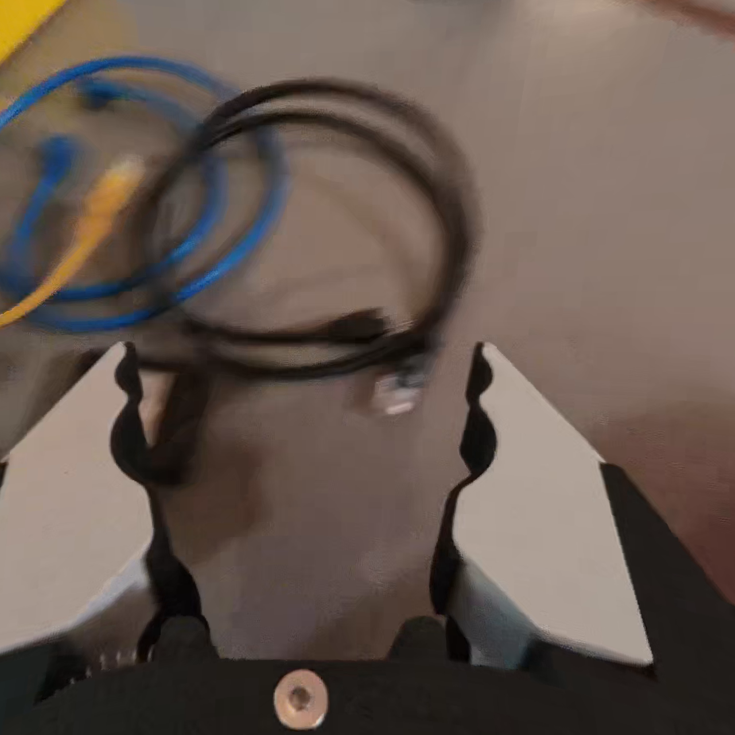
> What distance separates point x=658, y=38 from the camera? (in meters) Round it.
0.32 m.
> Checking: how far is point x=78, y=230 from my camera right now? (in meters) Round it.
0.24 m.
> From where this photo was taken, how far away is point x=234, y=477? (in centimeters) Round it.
19 cm.
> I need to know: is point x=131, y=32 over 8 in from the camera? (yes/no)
Yes.
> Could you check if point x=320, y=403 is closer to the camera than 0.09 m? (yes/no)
No.
